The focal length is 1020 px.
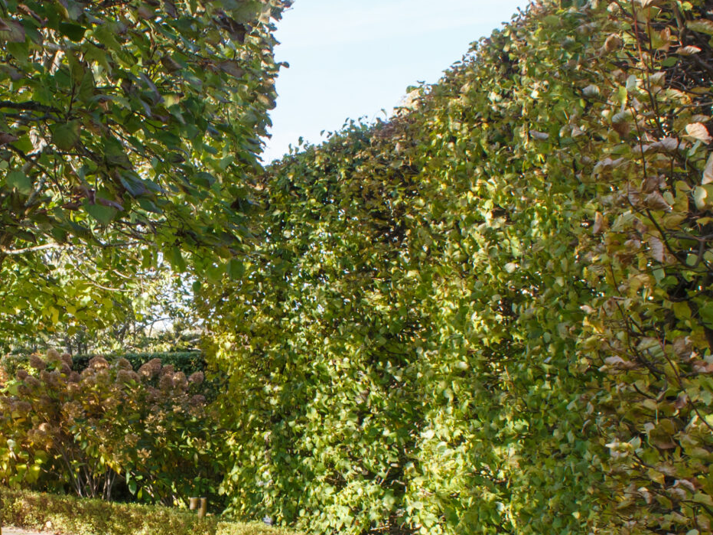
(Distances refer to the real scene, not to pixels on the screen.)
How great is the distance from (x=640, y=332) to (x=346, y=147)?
7285mm

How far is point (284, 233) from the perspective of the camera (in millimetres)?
11300

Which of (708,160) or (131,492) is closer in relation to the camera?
(708,160)

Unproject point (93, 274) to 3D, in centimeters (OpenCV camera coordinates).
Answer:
(-251, 4, 964)

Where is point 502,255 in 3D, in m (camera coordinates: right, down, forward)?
(0.91, -0.05, 7.28)

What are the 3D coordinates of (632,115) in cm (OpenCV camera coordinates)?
(101, -56, 442)

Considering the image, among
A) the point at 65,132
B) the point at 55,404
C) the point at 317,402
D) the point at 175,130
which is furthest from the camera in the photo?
the point at 55,404

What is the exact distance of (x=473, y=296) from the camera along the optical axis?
7.57 m

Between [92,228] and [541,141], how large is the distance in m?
2.95

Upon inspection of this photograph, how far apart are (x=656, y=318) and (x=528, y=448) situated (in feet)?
7.66

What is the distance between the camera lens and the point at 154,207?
4.36 meters

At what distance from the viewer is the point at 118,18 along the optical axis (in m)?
5.13

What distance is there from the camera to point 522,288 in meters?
7.37

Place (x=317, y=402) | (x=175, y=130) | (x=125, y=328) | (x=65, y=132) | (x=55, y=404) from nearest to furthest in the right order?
(x=65, y=132) → (x=175, y=130) → (x=317, y=402) → (x=55, y=404) → (x=125, y=328)

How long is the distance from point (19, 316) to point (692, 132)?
9.44 meters

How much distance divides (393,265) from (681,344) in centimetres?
586

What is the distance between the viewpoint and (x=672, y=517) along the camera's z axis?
4.02 m

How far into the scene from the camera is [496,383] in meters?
7.71

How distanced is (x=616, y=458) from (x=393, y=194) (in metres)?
6.40

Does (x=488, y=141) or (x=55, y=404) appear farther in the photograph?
(x=55, y=404)

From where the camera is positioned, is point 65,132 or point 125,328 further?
point 125,328

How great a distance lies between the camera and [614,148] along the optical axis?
4.39 m

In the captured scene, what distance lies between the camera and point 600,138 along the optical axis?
16.0 feet
